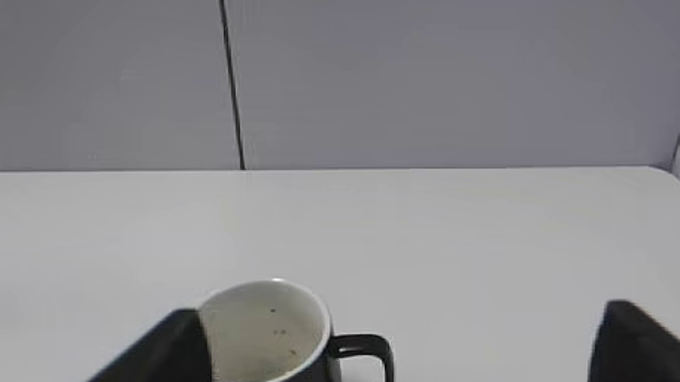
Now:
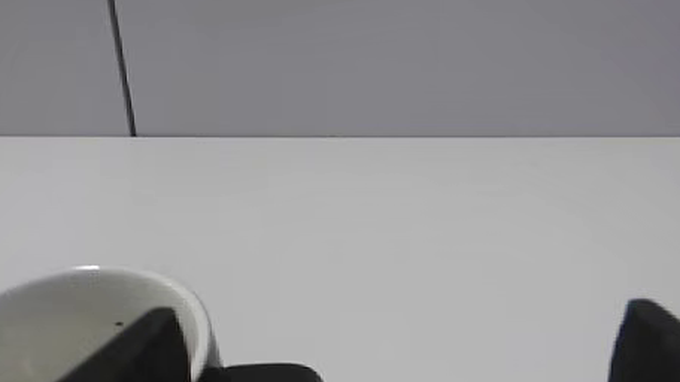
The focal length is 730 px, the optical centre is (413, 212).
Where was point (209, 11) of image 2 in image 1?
[298, 83]
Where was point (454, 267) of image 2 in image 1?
[470, 270]
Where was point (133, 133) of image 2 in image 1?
[242, 165]
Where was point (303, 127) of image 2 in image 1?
[363, 161]
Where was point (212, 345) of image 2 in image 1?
[330, 325]
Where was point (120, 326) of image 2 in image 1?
[272, 312]
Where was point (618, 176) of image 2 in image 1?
[594, 200]
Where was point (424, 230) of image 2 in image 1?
[450, 242]
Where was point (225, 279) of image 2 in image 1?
[317, 278]
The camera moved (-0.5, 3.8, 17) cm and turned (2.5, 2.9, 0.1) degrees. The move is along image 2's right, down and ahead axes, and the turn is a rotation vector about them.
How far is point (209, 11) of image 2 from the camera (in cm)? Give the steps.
Same point in image 1: (298, 83)
Lens distortion: small
Corrected for the turn = (298, 83) rotated by (-2.5, -2.9, -0.1) degrees = (261, 115)
Disparity in y = 115 - 11 = 104 px
Pixels from centre = 115 - 212 = -97 px
Depth = (focal length * move down - pixels from centre * move ahead) / disparity = (730 * 3.8 - (-97) * 17) / 104 = (2774 - (-1649)) / 104 = 4423 / 104 = 42.5 cm
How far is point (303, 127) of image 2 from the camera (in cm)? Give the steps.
Same point in image 1: (363, 161)
Lens distortion: small
Corrected for the turn = (363, 161) rotated by (-2.5, -2.9, -0.1) degrees = (326, 193)
Disparity in y = 193 - 127 = 66 px
Pixels from centre = 193 - 212 = -19 px
Depth = (focal length * move down - pixels from centre * move ahead) / disparity = (730 * 3.8 - (-19) * 17) / 66 = (2774 - (-323)) / 66 = 3097 / 66 = 46.9 cm
